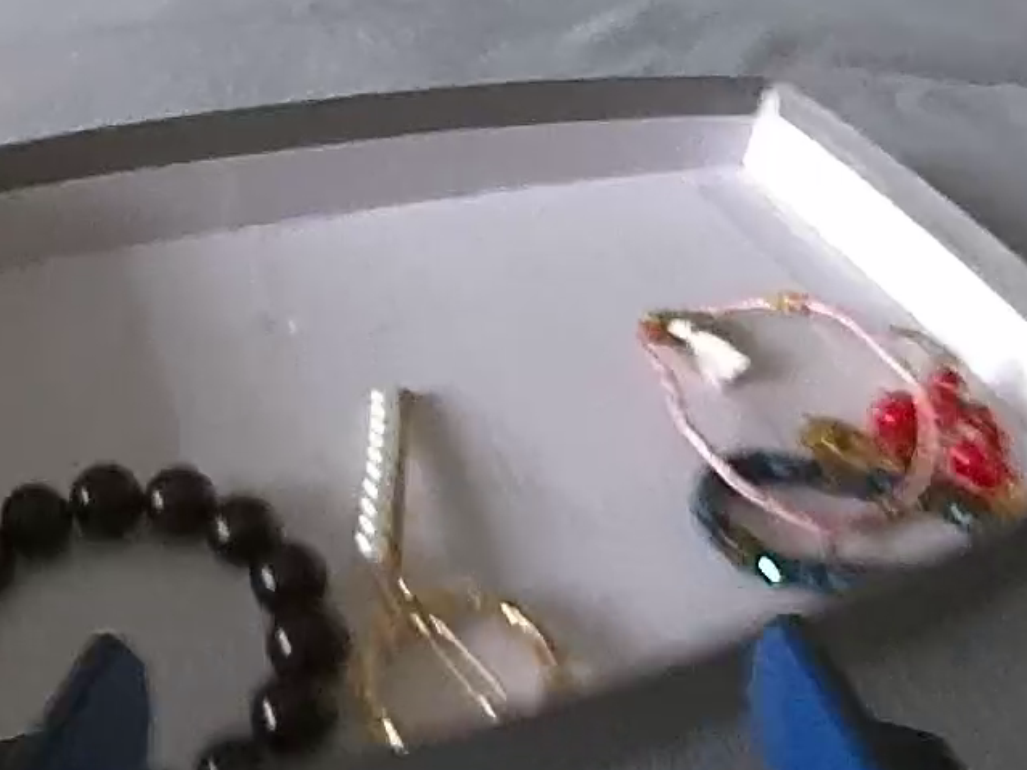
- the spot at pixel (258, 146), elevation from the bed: 26 millimetres.
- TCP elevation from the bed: 39 millimetres.
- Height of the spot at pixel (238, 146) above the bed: 27 millimetres.
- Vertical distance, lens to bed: 149 millimetres.
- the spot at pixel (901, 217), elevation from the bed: 24 millimetres.
